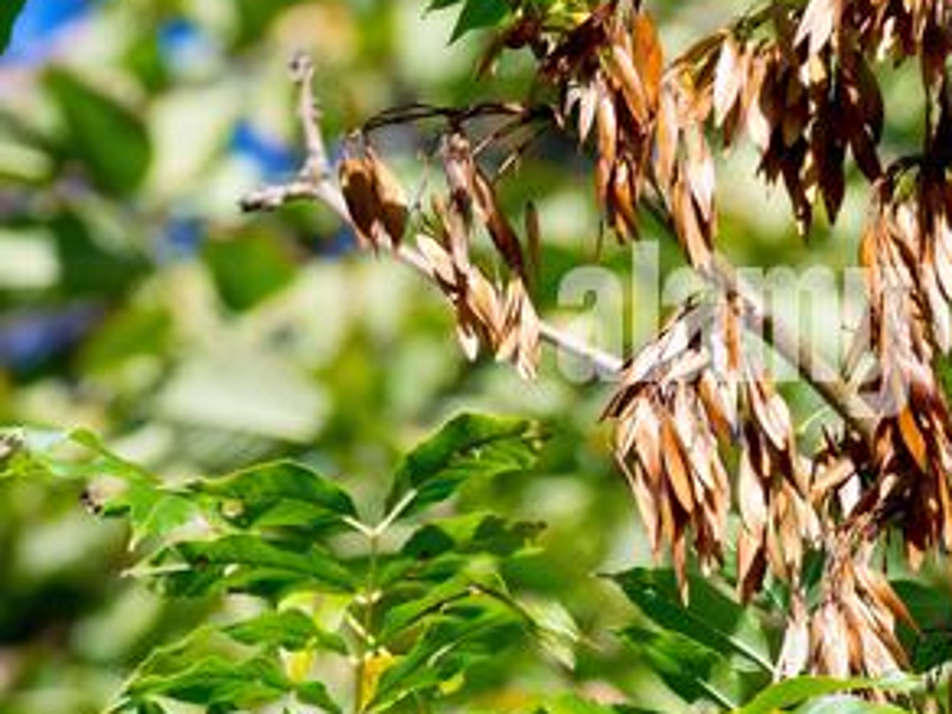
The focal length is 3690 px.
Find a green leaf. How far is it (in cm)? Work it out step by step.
Position in the image: (220, 683)
Edges: (135, 676), (340, 709)
Size in pixels = √((340 - 135)² + (709 - 676)²) = 208 px
Actual size ≈ 7.5 cm
Depth = focal length × actual size / size in pixels = 3690 × 7.5 / 208 = 133.1 cm
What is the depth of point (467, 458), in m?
1.42
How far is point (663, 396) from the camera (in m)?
1.22
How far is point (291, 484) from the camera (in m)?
1.38
